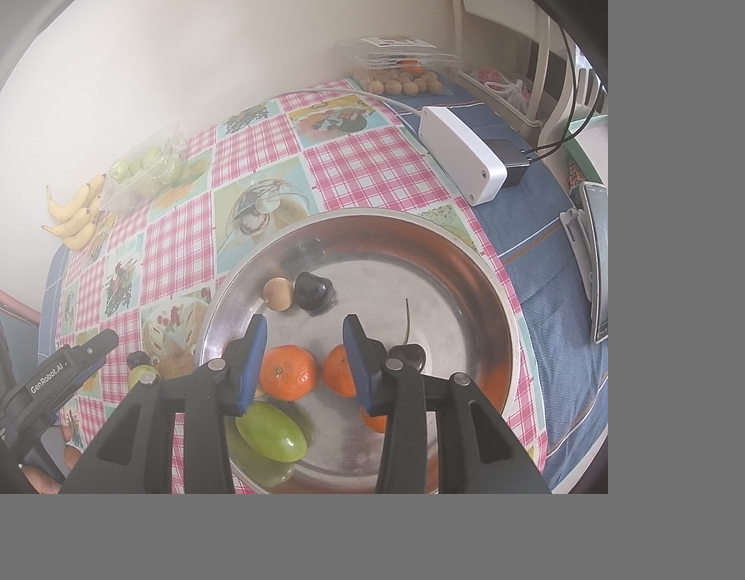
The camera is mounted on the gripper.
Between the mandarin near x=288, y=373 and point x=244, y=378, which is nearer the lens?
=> Point x=244, y=378
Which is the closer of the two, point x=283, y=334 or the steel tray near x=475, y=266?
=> The steel tray near x=475, y=266
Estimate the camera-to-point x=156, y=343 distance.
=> ~21.0 cm
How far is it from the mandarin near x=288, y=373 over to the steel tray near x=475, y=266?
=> ~14.5 cm
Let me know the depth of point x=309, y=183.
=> ~23.6 cm
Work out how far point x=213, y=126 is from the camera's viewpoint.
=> ~36.2 cm
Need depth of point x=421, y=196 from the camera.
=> ~19.7 cm
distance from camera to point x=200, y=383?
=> ~6.4 cm
